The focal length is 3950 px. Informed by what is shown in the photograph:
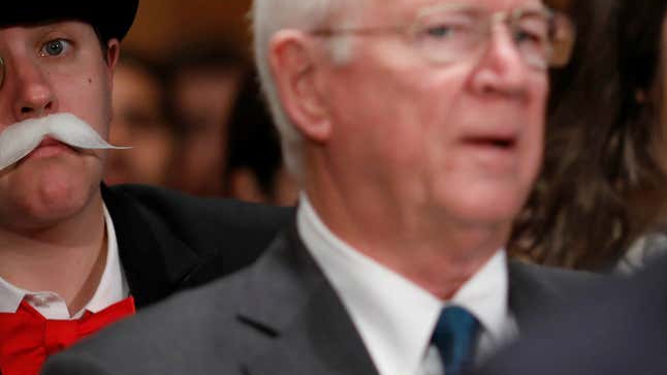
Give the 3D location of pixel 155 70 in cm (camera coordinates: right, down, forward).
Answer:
(-52, -34, 1159)

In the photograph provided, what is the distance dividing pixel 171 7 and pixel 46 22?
770 cm

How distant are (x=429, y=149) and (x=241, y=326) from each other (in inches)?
11.9

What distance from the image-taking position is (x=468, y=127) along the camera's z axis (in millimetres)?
4630

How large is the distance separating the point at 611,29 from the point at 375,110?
259 centimetres

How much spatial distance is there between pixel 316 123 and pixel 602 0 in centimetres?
249

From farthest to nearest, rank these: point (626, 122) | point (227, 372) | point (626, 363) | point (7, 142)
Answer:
point (626, 122), point (7, 142), point (227, 372), point (626, 363)

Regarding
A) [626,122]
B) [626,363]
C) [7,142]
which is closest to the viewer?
[626,363]

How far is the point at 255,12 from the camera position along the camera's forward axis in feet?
16.8

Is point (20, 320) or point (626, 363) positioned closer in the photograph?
point (626, 363)

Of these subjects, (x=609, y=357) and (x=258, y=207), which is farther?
(x=258, y=207)

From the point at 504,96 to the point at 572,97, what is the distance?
2.69 metres

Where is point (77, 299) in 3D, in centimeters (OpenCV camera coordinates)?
(-36, 16, 560)

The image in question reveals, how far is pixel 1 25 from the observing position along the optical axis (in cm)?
559

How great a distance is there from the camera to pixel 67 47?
567 centimetres

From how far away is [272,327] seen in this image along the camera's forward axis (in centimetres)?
460

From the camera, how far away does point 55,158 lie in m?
5.44

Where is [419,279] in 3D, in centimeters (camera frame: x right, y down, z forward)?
(10, 11, 471)

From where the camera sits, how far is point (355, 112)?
4.73 meters

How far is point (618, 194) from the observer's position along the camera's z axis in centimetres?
700

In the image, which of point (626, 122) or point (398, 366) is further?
point (626, 122)

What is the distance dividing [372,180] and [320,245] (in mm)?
139

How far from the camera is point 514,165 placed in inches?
183
